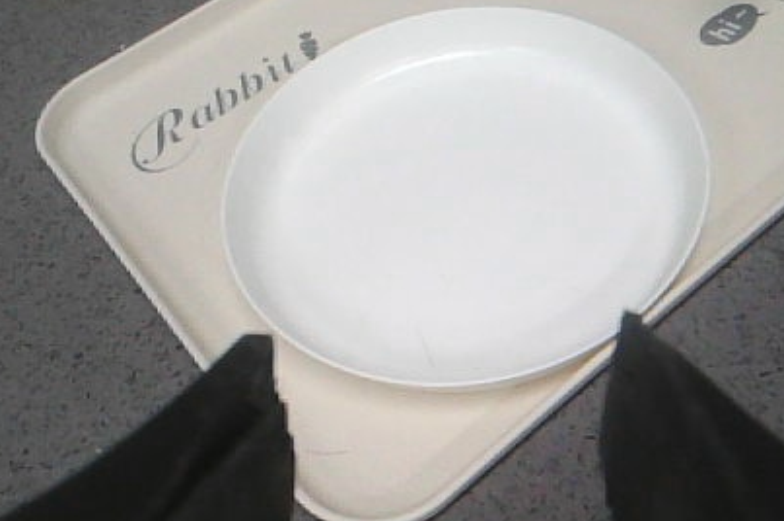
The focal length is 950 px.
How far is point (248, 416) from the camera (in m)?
0.101
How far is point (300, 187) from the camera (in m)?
0.388
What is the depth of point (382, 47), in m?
0.418
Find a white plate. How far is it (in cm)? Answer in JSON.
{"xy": [473, 183], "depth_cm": 37.7}
